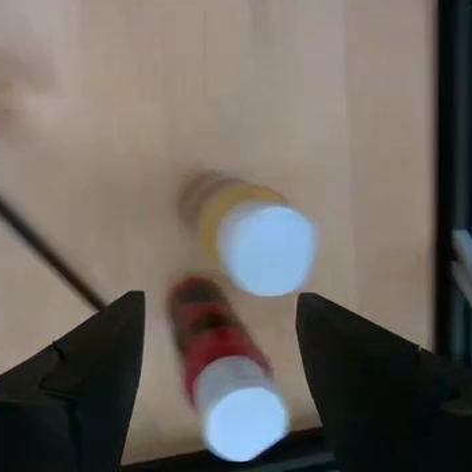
* **sideways alignment to the yellow-ochre paint bottle seen at (258, 235):** right 1.3 cm
* **gripper tip distance to the white cap seen at (239, 402):** 4.4 cm
* **the yellow-ochre paint bottle seen at (258, 235) along-axis offset from the gripper tips:** 2.3 cm
* **Vertical gripper aim correction toward the yellow-ochre paint bottle seen at (258, 235) (wrist cam):** up
